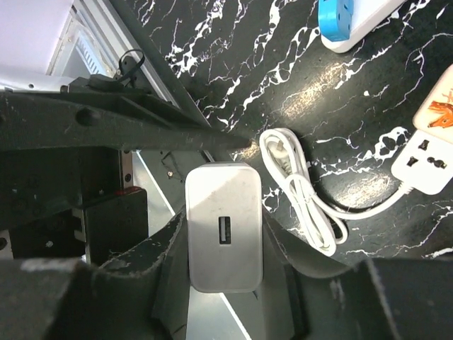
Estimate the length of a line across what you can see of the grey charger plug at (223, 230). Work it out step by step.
Physical span: about 5.4 cm
Opposite edges: (222, 163), (225, 292)
Span in the image = sqrt((225 - 222)^2 + (292 - 163)^2) = 129 px
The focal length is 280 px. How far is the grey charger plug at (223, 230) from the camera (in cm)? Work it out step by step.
Depth = focal length * physical span / span in the image = 280 * 5.4 / 129 = 11.7 cm
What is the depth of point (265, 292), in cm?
10.7
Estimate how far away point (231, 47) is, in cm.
40.2
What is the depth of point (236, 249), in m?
0.11
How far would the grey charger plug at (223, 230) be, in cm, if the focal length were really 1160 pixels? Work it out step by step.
Depth = focal length * physical span / span in the image = 1160 * 5.4 / 129 = 48.6 cm
